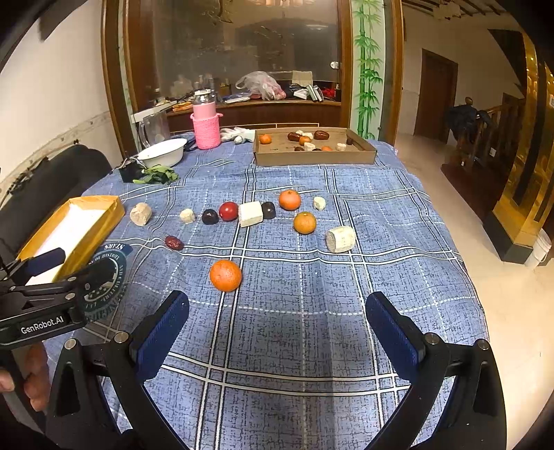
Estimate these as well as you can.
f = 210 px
What depth does the camera see the cardboard box at column 313, row 158 at? (in inches) Answer in JSON.
Answer: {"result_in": 18.1}
Find the distance between the red fruit at column 229, row 210 and the red date at column 174, row 242. (in inches) Answer in JSON.
Answer: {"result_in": 3.7}
quick check: the red fruit at column 229, row 210 or the point at column 397, row 84 closer to cam? Answer in JSON.
Answer: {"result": "red fruit at column 229, row 210"}
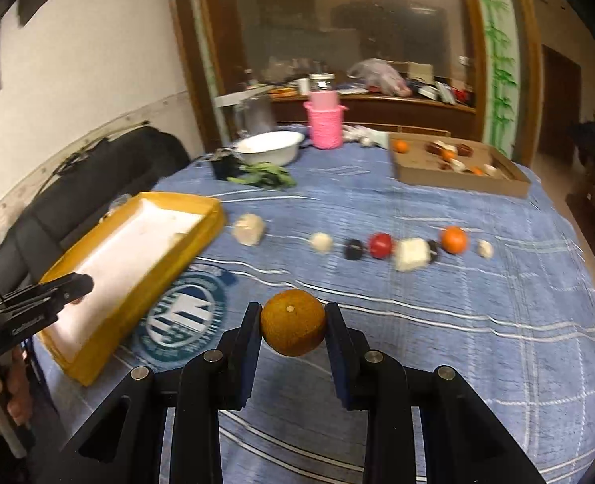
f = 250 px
What depth does the camera see the red fruit at column 381, row 244 at? (in inches) Answer in JSON.
Answer: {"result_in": 10.2}
Find the distance between the tablecloth at column 452, row 319 and the point at column 307, row 146. (in inches) Answer in JSON.
Answer: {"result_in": 20.5}
quick check: the pink knitted basket at column 325, row 124 or the dull brownish-orange citrus at column 293, row 328 closer to cam? Answer in JSON.
Answer: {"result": "dull brownish-orange citrus"}
